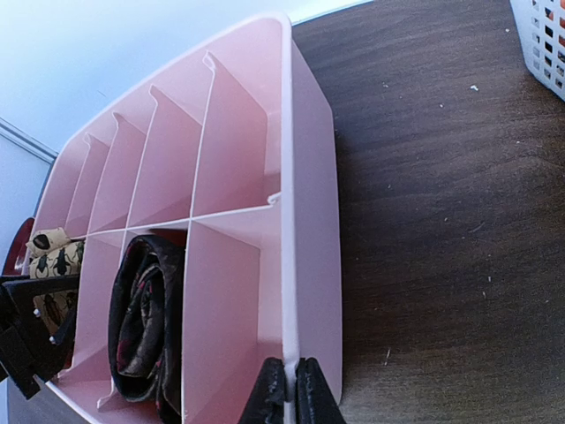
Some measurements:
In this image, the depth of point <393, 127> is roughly 19.5 cm.
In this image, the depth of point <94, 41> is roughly 33.6 cm.
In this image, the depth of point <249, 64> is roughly 18.4 cm.
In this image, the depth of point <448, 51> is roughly 19.7 cm.
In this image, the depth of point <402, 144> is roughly 18.7 cm.
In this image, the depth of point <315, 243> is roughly 12.3 cm.
